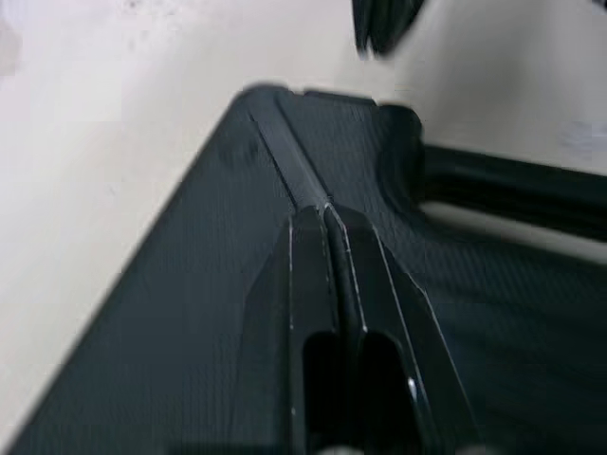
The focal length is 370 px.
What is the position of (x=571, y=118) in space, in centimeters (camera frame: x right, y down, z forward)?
(13.8, -5.6, 19.0)

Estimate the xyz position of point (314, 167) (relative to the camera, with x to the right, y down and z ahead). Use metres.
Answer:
(0.003, -0.019, 0.122)

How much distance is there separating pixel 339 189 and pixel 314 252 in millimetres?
50

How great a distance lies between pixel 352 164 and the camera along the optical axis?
117 millimetres

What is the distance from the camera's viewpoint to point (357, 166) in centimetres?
11.6

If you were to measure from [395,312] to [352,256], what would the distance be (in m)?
0.013

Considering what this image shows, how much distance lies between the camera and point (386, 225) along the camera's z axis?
107mm

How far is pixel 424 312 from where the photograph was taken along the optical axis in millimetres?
61

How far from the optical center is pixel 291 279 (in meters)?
0.064

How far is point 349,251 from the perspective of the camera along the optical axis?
6.9 cm

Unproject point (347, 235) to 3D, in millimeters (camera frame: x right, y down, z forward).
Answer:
(8, 2, 73)

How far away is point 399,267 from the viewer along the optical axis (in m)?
0.067

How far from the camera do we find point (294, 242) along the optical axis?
7.2cm

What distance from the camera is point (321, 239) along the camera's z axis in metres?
0.073

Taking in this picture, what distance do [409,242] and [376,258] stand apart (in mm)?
39
